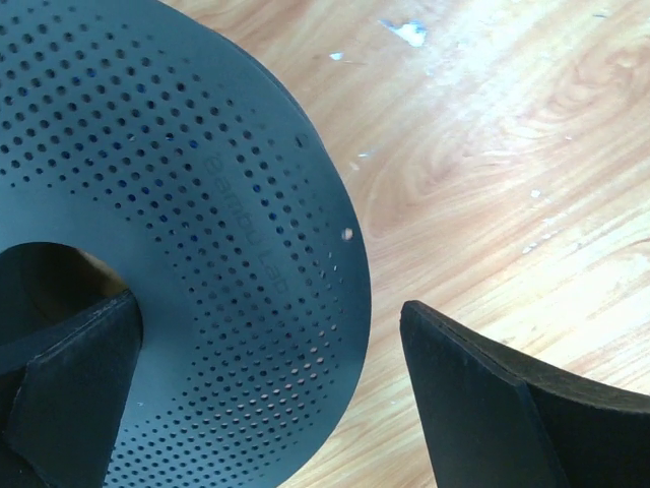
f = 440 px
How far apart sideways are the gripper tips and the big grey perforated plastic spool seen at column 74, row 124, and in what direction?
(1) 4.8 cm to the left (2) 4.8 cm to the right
(1)
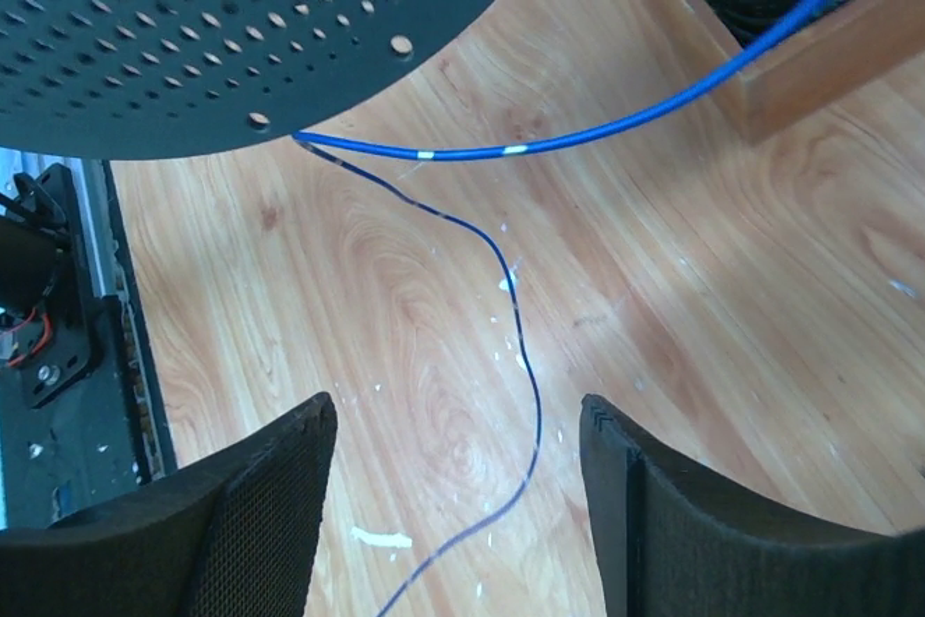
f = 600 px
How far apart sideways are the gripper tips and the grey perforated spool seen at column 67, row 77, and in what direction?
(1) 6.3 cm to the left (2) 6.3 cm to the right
(1)
